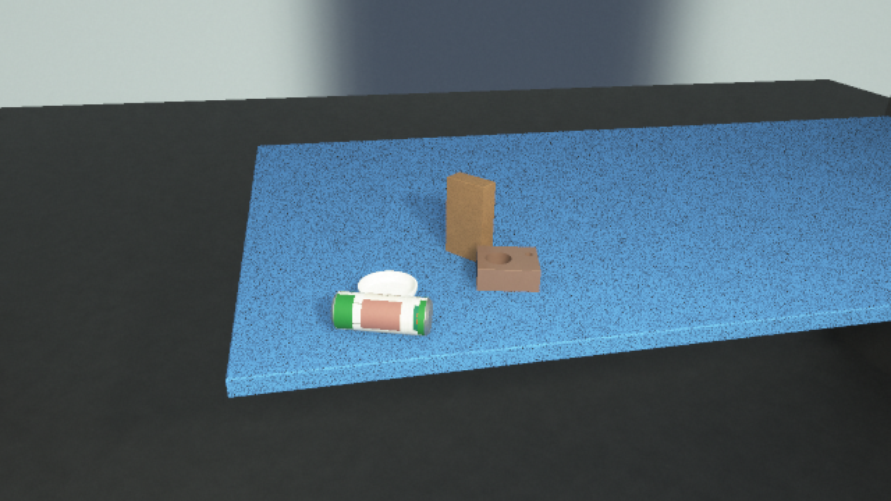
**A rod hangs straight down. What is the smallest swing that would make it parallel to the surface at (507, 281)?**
0 deg.

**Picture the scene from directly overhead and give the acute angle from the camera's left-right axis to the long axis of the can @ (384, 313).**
7 deg.

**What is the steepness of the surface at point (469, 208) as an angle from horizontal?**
90 deg.

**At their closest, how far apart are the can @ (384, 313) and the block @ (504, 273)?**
4.6 inches.

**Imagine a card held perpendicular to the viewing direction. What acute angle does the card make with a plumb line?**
26 deg.

